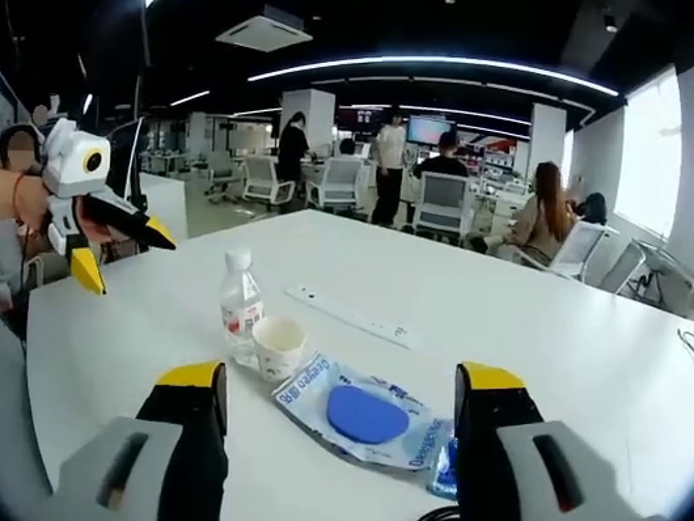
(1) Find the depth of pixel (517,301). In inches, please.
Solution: 24.2 in
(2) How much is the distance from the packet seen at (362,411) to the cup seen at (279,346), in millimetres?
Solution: 135 mm
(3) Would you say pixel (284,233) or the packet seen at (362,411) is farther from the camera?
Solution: pixel (284,233)
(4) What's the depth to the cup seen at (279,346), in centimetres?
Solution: 32.7 cm
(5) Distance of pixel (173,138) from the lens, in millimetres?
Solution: 4441 mm
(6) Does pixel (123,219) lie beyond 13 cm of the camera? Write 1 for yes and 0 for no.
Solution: 1
